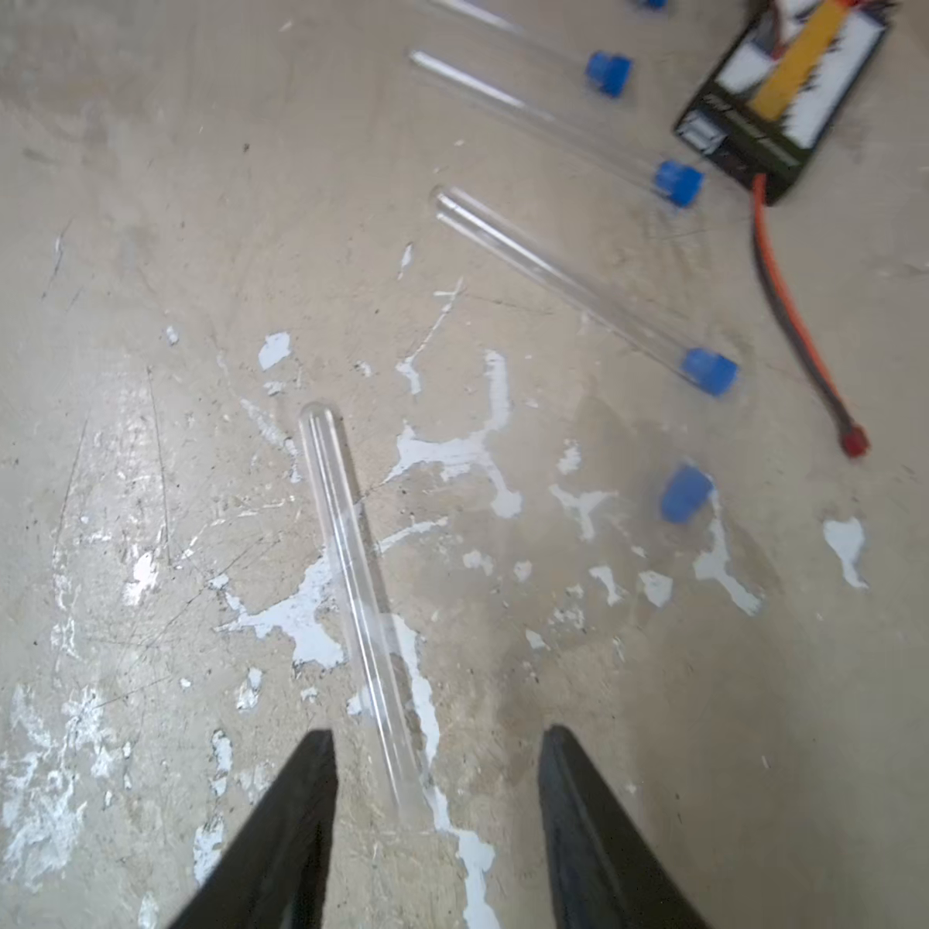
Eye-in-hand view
1. The gripper tips — how far from the test tube @ (648, 330) (millimeters)?
~215 millimetres
2. Please say if the blue stopper @ (606, 69) is on the left or right of the tool.
right
3. you need to point at the blue stopper @ (606, 69) - up or down in your camera picture?
up
4. How far does the hand have to reach forward to get level with the blue stopper @ (606, 69) (millimeters)?
~262 millimetres
